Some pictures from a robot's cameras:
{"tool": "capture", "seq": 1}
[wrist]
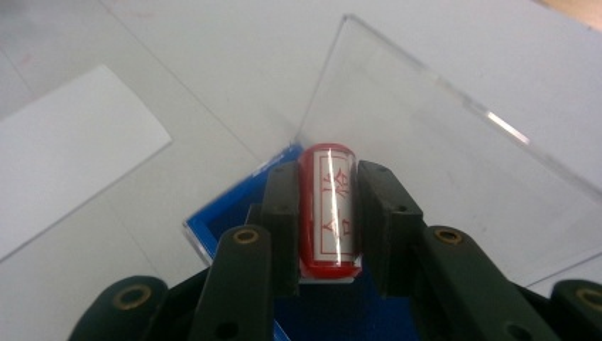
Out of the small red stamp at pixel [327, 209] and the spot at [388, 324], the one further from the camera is the spot at [388, 324].
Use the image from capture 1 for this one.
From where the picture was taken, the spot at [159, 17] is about 11 inches away.
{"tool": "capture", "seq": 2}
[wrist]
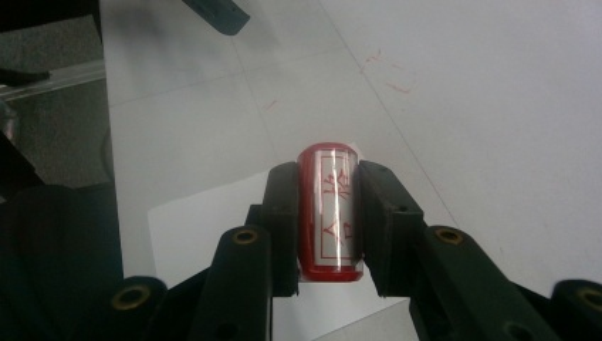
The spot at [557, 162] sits 9 inches from the camera.
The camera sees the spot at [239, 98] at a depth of 9 inches.
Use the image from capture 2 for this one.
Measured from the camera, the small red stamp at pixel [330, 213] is 3 inches away.
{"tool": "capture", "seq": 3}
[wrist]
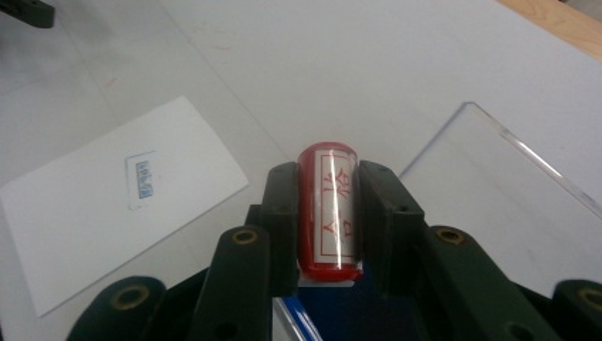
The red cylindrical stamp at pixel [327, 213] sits 3 inches from the camera.
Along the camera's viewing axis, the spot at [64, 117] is 10 inches out.
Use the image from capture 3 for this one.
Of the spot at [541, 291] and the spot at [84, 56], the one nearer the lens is the spot at [541, 291].
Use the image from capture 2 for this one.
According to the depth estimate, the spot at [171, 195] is 8 inches from the camera.
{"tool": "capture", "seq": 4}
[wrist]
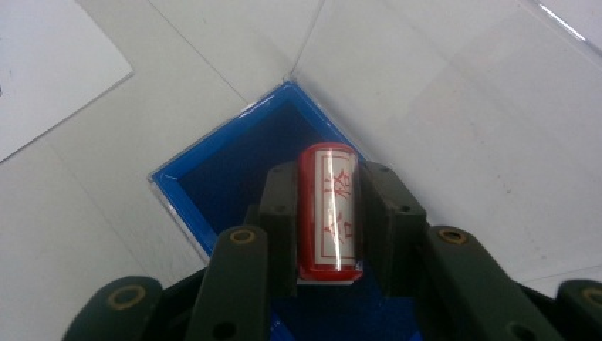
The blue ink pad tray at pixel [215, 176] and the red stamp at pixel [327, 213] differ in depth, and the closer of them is the red stamp.
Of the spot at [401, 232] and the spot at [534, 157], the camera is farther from the spot at [534, 157].
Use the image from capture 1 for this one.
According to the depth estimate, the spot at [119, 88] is 10 inches from the camera.
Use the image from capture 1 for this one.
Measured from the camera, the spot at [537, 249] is 7 inches away.
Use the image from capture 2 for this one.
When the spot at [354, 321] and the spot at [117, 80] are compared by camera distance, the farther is the spot at [117, 80].
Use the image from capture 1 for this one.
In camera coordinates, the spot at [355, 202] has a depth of 4 inches.
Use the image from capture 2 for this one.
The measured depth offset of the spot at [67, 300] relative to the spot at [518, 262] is 2 inches.
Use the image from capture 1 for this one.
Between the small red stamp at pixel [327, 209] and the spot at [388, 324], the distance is 4 inches.
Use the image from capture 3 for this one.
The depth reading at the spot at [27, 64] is 11 inches.
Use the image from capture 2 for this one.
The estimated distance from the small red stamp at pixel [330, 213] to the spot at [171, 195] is 6 inches.
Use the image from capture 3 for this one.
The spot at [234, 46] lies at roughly 12 inches from the camera.
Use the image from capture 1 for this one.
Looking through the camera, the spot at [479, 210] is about 8 inches away.
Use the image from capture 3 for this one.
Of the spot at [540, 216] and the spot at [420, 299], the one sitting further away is the spot at [540, 216].
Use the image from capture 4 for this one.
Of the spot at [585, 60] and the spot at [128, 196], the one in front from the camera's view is the spot at [128, 196].
